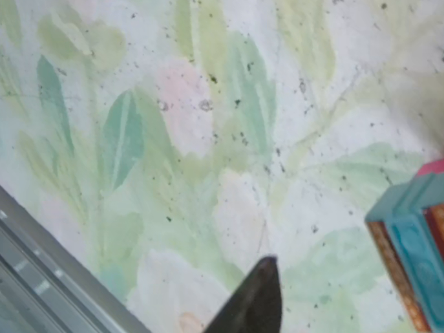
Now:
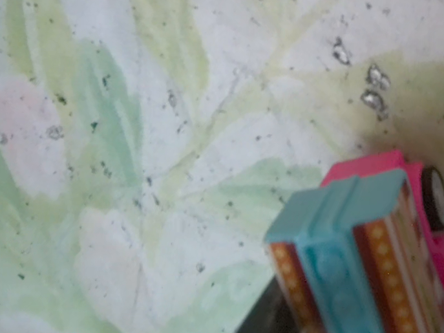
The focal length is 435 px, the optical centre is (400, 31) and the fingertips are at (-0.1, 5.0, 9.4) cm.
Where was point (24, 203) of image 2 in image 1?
[177, 160]
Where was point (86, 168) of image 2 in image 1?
[228, 136]
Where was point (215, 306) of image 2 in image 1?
[324, 263]
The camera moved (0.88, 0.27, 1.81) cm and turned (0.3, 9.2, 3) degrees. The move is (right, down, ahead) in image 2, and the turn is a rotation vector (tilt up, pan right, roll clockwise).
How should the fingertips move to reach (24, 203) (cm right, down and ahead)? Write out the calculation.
In image 1: (177, 160)
Lens distortion: small
Without the rotation = (177, 160) rotated by (-0.3, -9.2, -3) degrees = (88, 191)
Disparity in x = 88 - 24 = 64 px
Pixels from centre = 88 - 400 = -312 px
Depth = (focal length · move right - pixels from centre · move ahead) / disparity = (435 · 0.88 - (-312) · 1.81) / 64 = (382.8 - (-564.72)) / 64 = 947.52 / 64 = 14.8 cm
Right of the camera ≈ -12.8 cm
Down from the camera ≈ 5.4 cm
Offset = (right, down, depth) - fingertips = (-12.8, 5.4, 14.8) - (-0.1, 5.0, 9.4) = (-12.7, 0.4, 5.4) cm
Between the fingers? no
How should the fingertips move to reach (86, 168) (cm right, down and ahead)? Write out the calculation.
In image 1: (228, 136)
Lens distortion: small
Without the rotation = (228, 136) rotated by (-0.3, -9.2, -3) degrees = (147, 159)
Disparity in x = 147 - 86 = 61 px
Pixels from centre = 147 - 400 = -253 px
Depth = (focal length · move right - pixels from centre · move ahead) / disparity = (435 · 0.88 - (-253) · 1.81) / 61 = (382.8 - (-457.93)) / 61 = 840.73 / 61 = 13.8 cm
Right of the camera ≈ -10.0 cm
Down from the camera ≈ 4.0 cm
Offset = (right, down, depth) - fingertips = (-10.0, 4.0, 13.8) - (-0.1, 5.0, 9.4) = (-9.9, -1.0, 4.4) cm
Between the fingers? no
